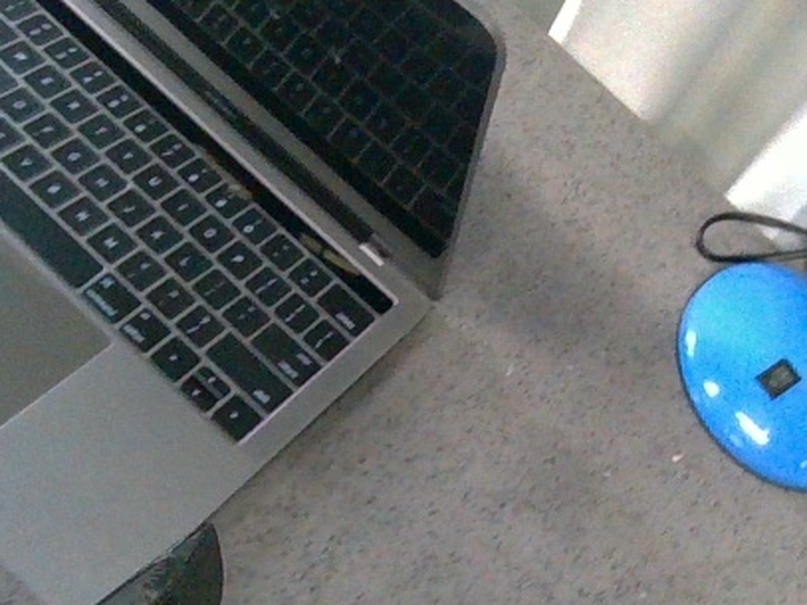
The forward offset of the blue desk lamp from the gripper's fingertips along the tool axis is 0.296 meters.
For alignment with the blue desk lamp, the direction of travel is right.
